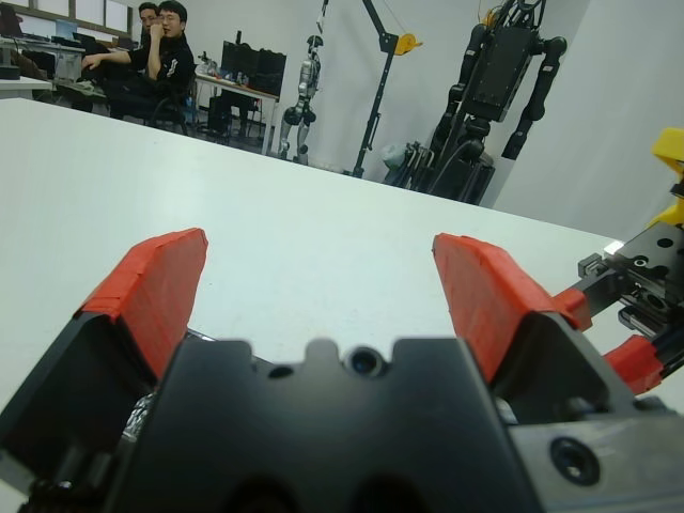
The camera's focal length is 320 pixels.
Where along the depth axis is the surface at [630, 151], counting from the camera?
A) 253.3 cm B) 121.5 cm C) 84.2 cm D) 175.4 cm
A)
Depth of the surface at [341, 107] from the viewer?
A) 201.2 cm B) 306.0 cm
B)
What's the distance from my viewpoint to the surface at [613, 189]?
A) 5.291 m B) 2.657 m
B)
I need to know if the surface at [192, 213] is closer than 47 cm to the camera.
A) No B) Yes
B)
